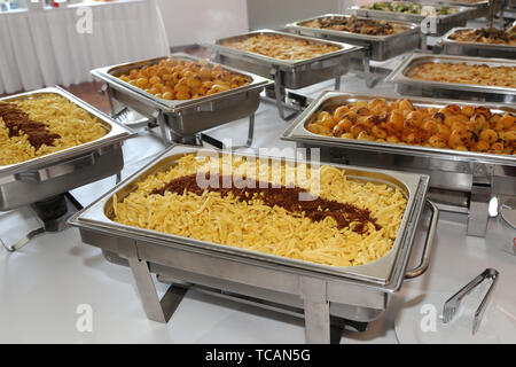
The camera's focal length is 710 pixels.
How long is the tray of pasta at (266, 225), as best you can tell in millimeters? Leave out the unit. 540
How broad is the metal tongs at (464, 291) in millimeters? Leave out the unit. 48
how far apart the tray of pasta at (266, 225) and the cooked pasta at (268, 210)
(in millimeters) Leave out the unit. 39
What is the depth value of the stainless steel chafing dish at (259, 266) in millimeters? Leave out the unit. 993
